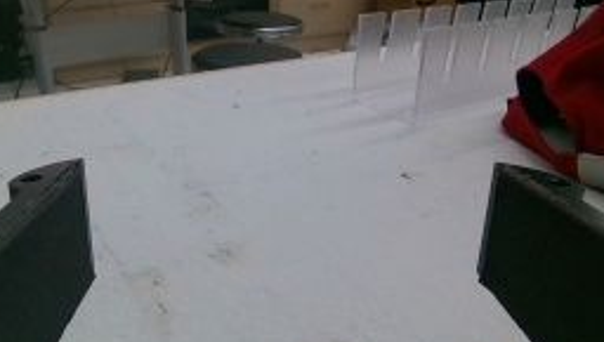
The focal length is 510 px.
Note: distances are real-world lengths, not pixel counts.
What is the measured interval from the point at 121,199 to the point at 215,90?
0.226 meters

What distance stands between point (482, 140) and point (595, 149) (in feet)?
0.289

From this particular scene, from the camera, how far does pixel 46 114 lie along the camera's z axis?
15.91 inches

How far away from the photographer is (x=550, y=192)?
8.7 cm

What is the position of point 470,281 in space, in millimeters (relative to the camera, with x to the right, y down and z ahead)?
(73, 49, 237)

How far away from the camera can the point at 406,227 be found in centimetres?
27.9

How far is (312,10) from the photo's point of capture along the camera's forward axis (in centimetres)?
255.3

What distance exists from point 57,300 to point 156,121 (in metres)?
0.340

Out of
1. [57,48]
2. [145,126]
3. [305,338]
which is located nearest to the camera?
[305,338]

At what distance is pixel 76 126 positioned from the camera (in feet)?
1.256

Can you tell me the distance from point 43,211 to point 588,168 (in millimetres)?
337

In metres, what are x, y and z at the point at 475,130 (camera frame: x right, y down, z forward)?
(0.137, -0.032, 0.431)

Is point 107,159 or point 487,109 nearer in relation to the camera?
point 107,159

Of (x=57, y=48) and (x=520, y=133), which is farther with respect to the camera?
(x=57, y=48)

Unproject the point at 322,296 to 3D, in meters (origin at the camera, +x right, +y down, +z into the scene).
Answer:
(0.008, 0.053, 0.220)

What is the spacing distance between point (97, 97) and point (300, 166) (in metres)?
0.223

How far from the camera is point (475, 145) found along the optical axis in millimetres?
400

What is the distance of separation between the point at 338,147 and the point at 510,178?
282 millimetres

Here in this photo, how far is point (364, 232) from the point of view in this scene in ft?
0.887

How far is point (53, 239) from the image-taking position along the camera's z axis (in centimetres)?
7.7

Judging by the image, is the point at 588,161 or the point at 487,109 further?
the point at 487,109

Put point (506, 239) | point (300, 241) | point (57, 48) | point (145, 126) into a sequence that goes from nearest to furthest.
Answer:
point (506, 239) → point (300, 241) → point (145, 126) → point (57, 48)

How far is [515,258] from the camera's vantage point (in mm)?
94
